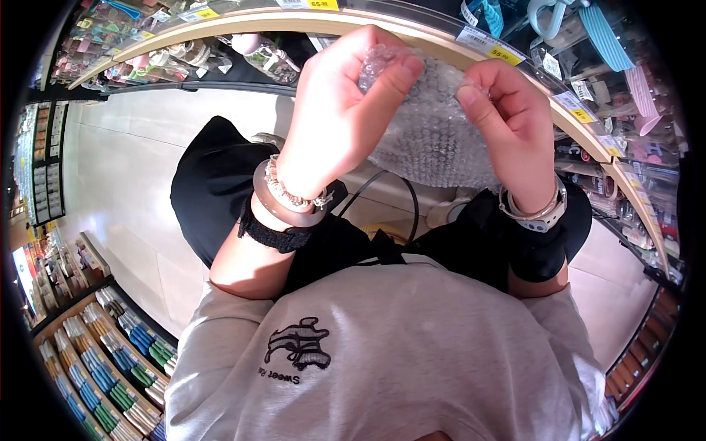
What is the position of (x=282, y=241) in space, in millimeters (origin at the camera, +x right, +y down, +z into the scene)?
(-54, 26, 177)

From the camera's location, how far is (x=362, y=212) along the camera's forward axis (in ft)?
2.40

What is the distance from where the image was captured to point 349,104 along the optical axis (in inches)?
4.54

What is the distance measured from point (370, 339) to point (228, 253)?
161 millimetres

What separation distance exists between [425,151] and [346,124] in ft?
0.33

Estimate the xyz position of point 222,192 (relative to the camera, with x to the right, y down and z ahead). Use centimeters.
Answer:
(-14.5, -2.0, 23.0)

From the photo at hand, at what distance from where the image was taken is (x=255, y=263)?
19.3 cm

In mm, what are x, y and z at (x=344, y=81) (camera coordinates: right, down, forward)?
(-3, -69, 107)

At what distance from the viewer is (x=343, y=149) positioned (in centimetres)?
12.2

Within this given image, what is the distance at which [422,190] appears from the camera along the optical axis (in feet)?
2.22

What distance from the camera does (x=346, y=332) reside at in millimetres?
146

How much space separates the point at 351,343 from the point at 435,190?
61.5 cm

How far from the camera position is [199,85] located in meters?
0.60

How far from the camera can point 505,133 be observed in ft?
0.36

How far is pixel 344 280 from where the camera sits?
8.08 inches

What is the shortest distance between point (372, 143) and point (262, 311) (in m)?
0.19

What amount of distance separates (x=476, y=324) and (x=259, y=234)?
195 millimetres

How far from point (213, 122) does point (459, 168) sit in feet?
1.36
